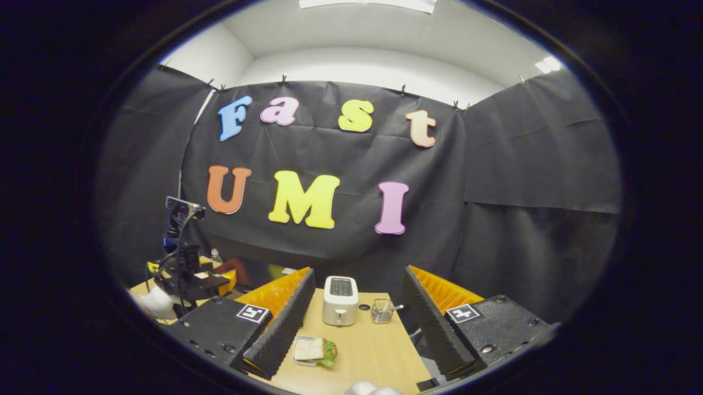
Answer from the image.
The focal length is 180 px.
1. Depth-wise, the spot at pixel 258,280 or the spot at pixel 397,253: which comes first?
spot at pixel 258,280
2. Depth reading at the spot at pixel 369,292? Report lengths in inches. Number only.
34.4
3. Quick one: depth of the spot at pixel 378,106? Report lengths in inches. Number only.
35.5
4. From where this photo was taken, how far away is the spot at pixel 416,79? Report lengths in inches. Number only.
36.8
